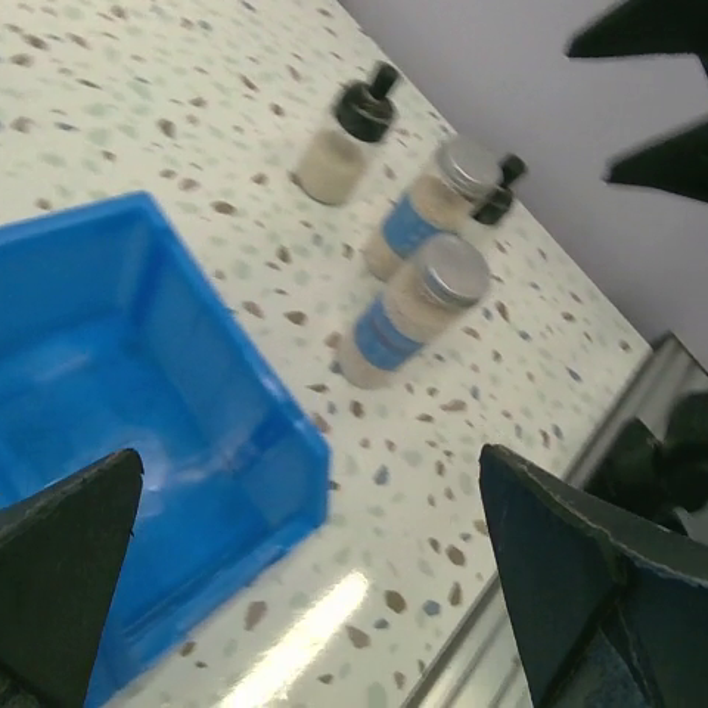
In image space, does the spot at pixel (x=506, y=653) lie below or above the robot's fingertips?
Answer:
below
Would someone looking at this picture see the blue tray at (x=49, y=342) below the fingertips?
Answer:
no
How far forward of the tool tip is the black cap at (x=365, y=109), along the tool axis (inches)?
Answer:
16.9
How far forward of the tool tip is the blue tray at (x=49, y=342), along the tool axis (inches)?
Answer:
7.8
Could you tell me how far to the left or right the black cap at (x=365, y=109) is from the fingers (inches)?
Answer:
right: 1.2
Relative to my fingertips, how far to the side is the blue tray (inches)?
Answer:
left: 7.8
